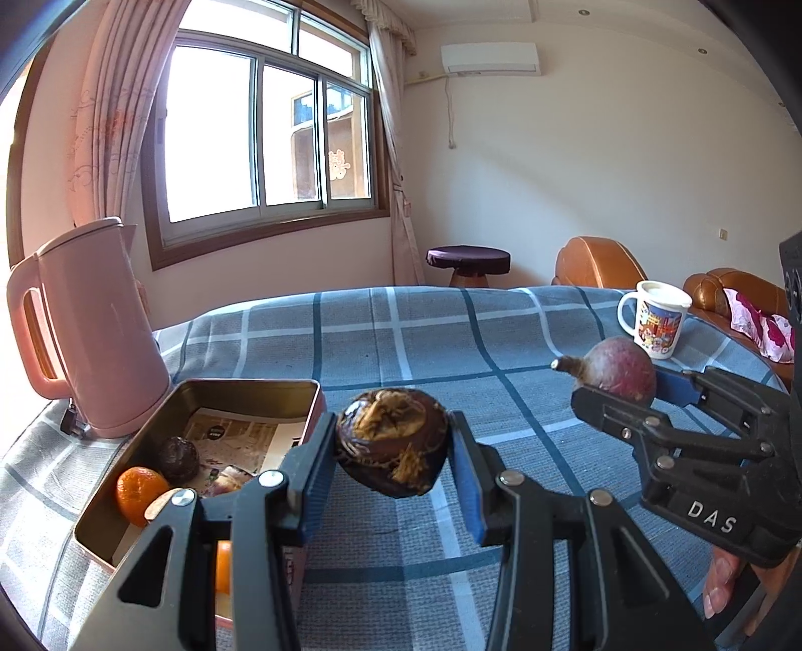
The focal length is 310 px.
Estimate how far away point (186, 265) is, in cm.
94.0
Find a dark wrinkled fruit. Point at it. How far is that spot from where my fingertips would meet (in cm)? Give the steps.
Where the fingertips would meet: at (391, 422), depth ≈ 13.1 cm
Dark wrinkled fruit: at (394, 434), depth ≈ 9.8 cm
Forward = object depth − fingertip depth = 9.8 − 13.1 = -3.3 cm
Right of the fingertips ≈ 0.1 cm
Down from the fingertips ≈ -0.4 cm
Distance = √(forward² + right² + down²) = √((-3.3)² + 0.1² + (-0.4)²) = 3.3 cm
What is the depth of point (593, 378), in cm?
12.8
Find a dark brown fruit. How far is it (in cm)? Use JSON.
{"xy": [179, 462], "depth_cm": 18.7}
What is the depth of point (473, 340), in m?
0.397
